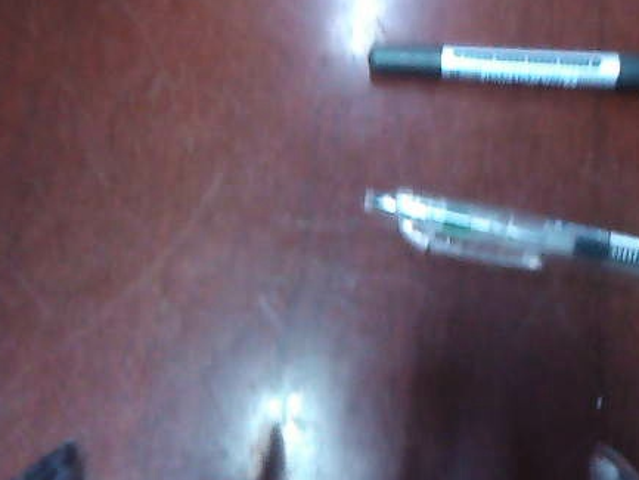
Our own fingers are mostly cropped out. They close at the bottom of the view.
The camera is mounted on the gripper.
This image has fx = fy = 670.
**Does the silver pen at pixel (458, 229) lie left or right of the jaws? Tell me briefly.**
right

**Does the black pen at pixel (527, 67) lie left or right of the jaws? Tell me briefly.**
right

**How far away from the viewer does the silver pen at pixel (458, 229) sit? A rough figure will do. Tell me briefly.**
About 20 centimetres.

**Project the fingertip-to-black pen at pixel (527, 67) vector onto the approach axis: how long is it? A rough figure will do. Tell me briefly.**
14 centimetres forward.

